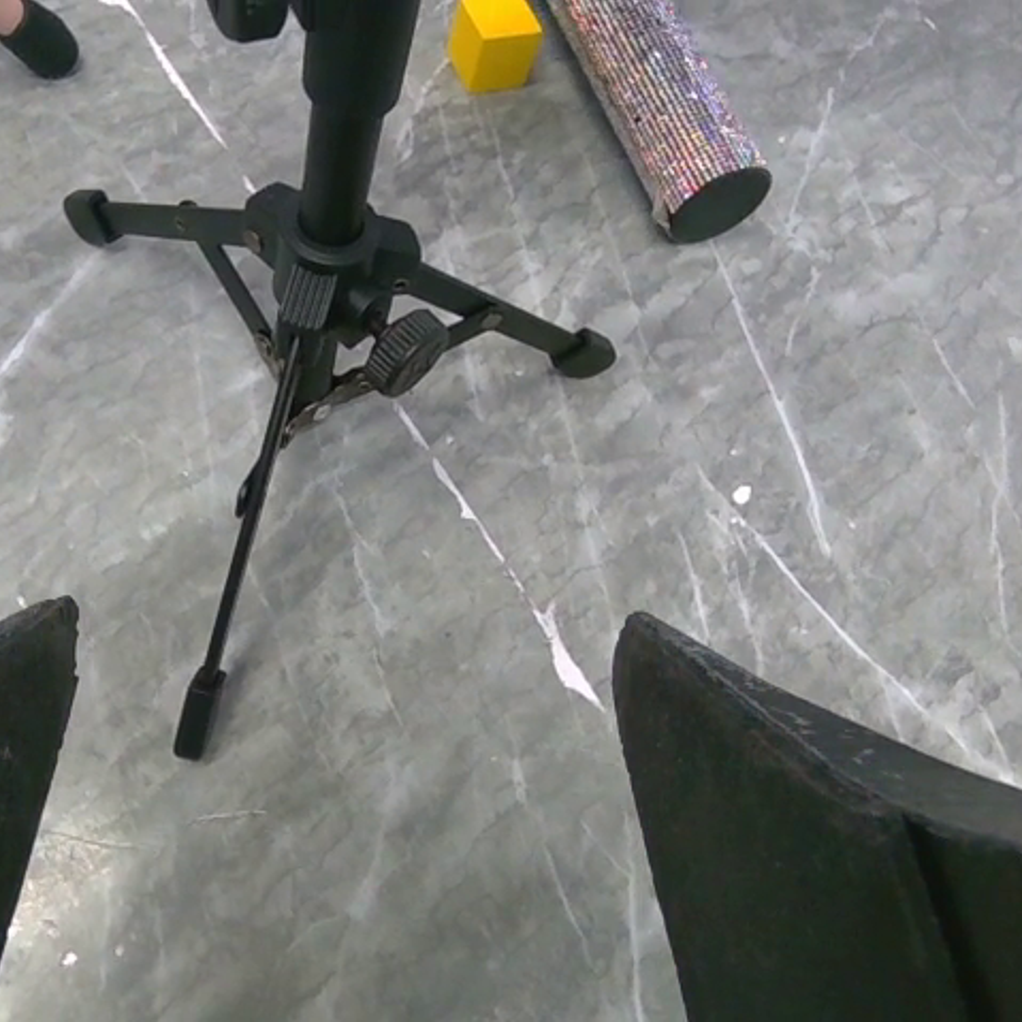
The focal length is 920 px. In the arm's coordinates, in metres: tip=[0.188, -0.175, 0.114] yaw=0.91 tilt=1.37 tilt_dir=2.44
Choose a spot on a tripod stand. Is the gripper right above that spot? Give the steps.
Tripod stand: pixel (342, 254)
Where the gripper would land: (288, 762)
Offset right in the picture ~ -0.001 m
Offset up in the picture ~ 0.092 m
Picture right, in the arm's axes = (cos(yaw), sin(yaw)) = (cos(0.91), sin(0.91)) = (0.614, 0.790)
Picture up, in the arm's axes = (-sin(yaw), cos(yaw)) = (-0.790, 0.614)
Move = offset right * picture right + offset up * picture up = -0.001 * (0.614, 0.790) + 0.092 * (-0.790, 0.614) = (-0.073, 0.056) m
Goal = tip + move = (0.188, -0.175) + (-0.073, 0.056) = (0.115, -0.119) m
Distance to move = sqrt((-0.073)**2 + 0.056**2) = 0.092 m
Lined up (within 0.02 m)? 0.092 >= 0.02, so no
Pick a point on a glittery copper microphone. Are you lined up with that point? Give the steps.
Glittery copper microphone: pixel (688, 146)
Where the gripper would land: (288, 762)
Offset right in the picture ~ 0.124 m
Offset up in the picture ~ 0.209 m
Picture right, in the arm's axes = (cos(yaw), sin(yaw)) = (cos(0.91), sin(0.91)) = (0.614, 0.790)
Picture up, in the arm's axes = (-sin(yaw), cos(yaw)) = (-0.790, 0.614)
Move = offset right * picture right + offset up * picture up = 0.124 * (0.614, 0.790) + 0.209 * (-0.790, 0.614) = (-0.089, 0.226) m
Goal = tip + move = (0.188, -0.175) + (-0.089, 0.226) = (0.099, 0.051) m
Distance to move = sqrt((-0.089)**2 + 0.226**2) = 0.243 m
Lined up (within 0.02 m)? 0.243 >= 0.02, so no
